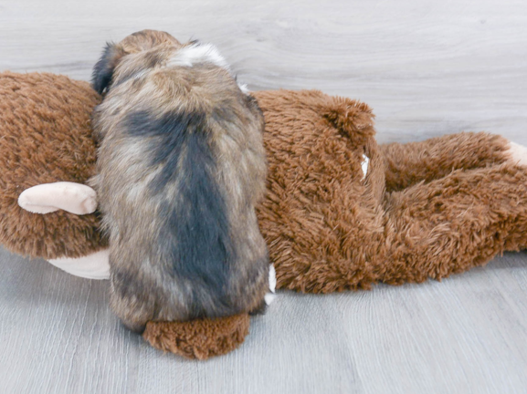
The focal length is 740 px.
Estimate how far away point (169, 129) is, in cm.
60.7
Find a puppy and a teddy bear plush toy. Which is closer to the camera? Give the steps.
Puppy: at (178, 181), depth ≈ 60.1 cm
Teddy bear plush toy: at (301, 209), depth ≈ 71.5 cm
Compare the depths: 60.1 < 71.5
Answer: puppy
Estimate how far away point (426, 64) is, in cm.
83.9
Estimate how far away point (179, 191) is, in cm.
60.1
